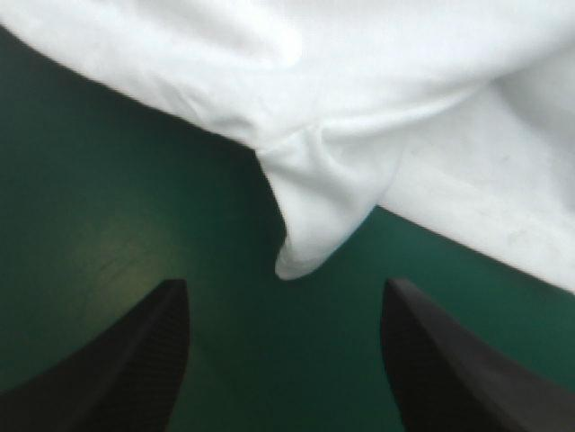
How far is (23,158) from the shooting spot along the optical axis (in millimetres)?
160

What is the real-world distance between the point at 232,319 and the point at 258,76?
92mm

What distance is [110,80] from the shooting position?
0.150m

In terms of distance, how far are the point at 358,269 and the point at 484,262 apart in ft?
0.158

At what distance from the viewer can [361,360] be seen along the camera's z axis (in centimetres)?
17.9

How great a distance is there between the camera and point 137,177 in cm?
16.2

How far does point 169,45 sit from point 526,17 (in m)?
0.121

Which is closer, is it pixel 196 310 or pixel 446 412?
pixel 446 412

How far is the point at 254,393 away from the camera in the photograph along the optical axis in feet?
0.588

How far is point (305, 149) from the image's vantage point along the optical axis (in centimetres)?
15.1

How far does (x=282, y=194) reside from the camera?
157 millimetres

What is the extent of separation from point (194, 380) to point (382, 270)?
0.086 meters

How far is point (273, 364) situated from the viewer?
0.583 feet

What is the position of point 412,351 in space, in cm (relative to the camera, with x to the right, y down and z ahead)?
(2.8, 3.4, 9.6)

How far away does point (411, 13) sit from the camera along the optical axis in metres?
0.153

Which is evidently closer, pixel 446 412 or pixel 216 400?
pixel 446 412

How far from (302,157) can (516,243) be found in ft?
0.290

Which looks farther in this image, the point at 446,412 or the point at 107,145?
the point at 107,145

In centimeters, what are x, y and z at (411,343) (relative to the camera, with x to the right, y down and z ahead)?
(2.7, 3.2, 9.6)

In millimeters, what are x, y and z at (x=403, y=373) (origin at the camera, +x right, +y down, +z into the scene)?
(27, 41, 102)

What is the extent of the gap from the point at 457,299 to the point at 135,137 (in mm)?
136
